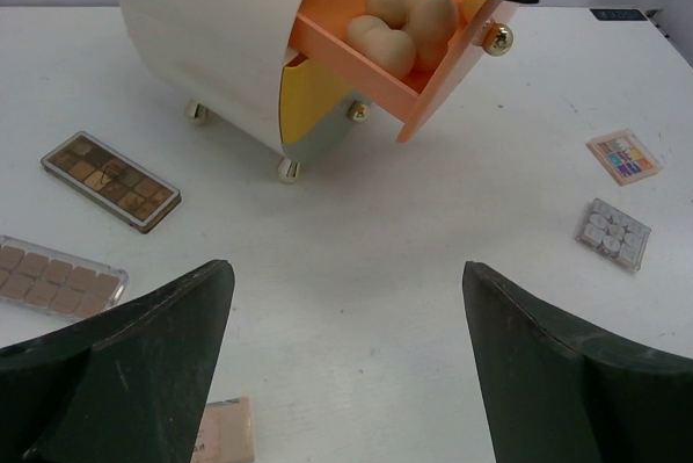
Before grasping the tan gridded palette near [52, 274], should you move the gripper right? Answer yes or no. -> no
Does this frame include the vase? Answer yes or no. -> no
